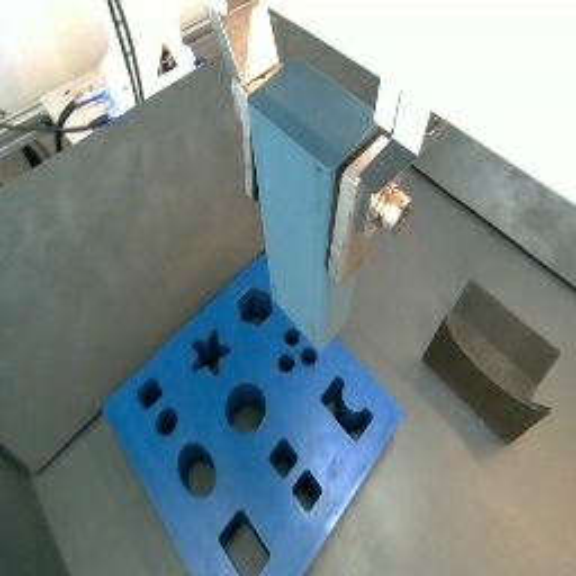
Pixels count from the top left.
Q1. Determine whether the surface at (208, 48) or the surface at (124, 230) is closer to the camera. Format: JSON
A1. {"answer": "surface at (124, 230)"}

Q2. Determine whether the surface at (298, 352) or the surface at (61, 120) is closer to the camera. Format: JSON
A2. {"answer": "surface at (298, 352)"}

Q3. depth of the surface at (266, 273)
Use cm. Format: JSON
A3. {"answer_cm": 45.4}

